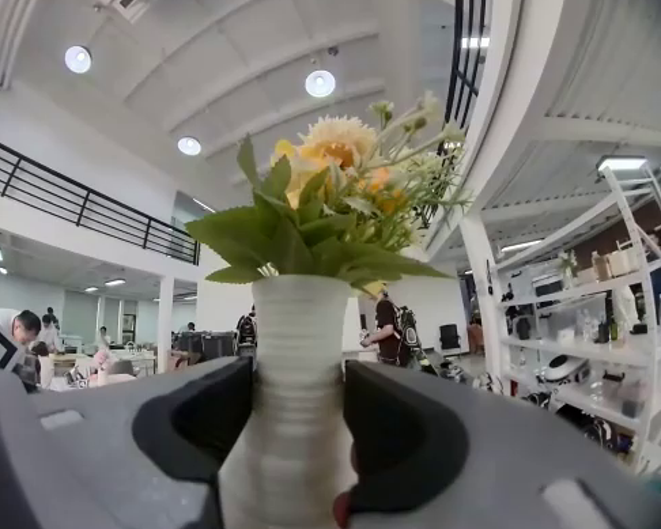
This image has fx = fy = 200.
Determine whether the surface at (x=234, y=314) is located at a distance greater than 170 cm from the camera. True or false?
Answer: True
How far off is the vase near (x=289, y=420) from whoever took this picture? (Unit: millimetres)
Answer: Around 96 mm
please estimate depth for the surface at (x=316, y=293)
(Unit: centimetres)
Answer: Around 10 cm
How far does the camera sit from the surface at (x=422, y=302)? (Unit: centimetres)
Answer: Around 546 cm
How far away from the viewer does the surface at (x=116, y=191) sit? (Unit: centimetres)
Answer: Around 274 cm
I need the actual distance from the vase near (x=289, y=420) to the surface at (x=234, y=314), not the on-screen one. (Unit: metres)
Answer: Around 4.43 m
